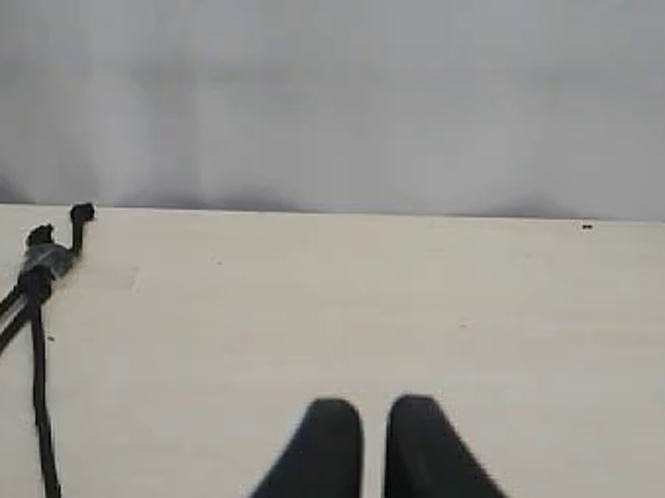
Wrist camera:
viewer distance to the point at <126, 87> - 74.0 cm
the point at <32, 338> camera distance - 59.8 cm
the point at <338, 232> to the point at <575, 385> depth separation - 19.3 cm
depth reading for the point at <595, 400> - 53.6 cm
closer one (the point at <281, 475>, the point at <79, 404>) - the point at <281, 475>
